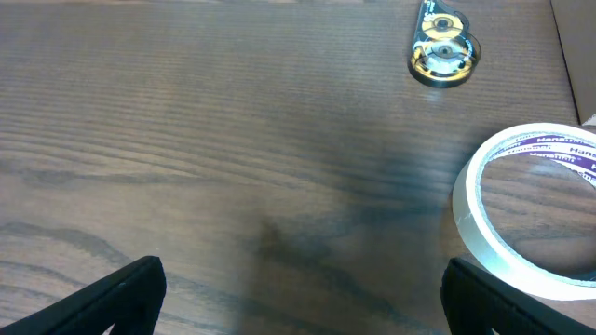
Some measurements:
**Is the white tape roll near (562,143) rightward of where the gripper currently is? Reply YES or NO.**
YES

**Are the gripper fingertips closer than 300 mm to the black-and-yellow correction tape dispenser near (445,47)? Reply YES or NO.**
YES

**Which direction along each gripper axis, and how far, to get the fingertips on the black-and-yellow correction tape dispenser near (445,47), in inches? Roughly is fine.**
4 right / 2 up / 6 forward

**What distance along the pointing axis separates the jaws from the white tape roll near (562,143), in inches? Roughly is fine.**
3

